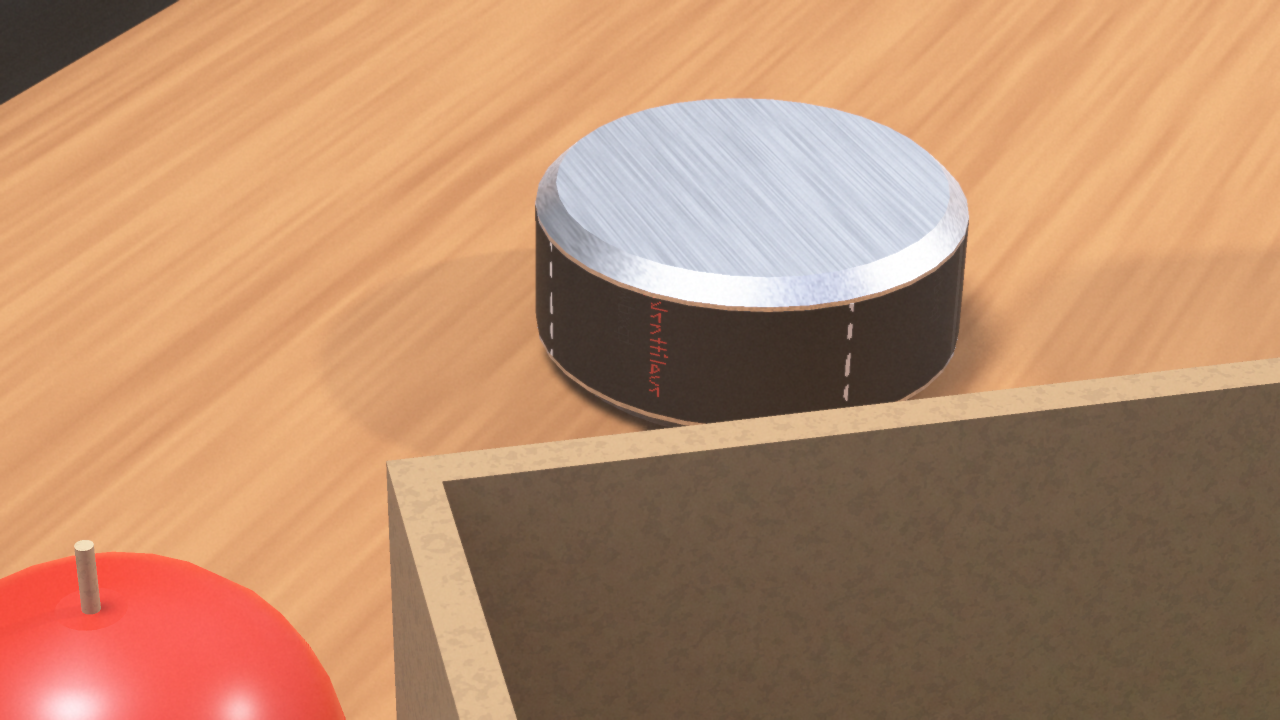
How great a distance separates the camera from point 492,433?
0.49 metres

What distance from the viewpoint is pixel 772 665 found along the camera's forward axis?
11.13 inches

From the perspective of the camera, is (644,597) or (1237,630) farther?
(1237,630)

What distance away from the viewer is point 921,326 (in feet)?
1.61

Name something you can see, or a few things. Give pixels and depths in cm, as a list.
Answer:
- can (748,262): 47.8 cm

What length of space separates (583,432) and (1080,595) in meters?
0.21

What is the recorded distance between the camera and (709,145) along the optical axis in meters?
0.52

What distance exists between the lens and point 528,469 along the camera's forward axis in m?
0.26

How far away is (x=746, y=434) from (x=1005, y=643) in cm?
4.3

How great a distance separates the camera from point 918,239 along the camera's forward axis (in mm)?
487

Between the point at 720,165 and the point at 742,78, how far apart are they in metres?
0.12

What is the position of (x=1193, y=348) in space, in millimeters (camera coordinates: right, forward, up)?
(112, 523, 2)

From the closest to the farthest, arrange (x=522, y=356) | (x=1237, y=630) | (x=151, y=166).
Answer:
(x=1237, y=630), (x=522, y=356), (x=151, y=166)

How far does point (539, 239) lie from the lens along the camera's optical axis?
502 mm

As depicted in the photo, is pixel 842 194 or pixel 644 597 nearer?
pixel 644 597

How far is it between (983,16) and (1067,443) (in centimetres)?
40.4

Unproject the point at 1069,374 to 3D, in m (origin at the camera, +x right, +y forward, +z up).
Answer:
(0.085, 0.513, -0.003)

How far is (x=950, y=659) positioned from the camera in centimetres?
28.8
